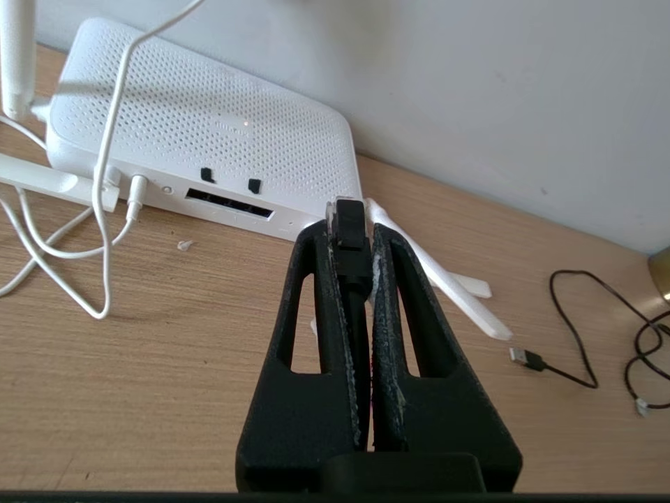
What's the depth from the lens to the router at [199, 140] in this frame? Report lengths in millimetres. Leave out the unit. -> 275
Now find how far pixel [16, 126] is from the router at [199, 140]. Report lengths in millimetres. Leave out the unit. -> 104
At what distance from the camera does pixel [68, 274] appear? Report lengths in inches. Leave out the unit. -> 8.8
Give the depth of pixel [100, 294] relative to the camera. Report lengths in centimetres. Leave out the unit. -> 22.6
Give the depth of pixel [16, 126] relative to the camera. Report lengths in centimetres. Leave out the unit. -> 25.3
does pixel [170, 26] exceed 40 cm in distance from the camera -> No
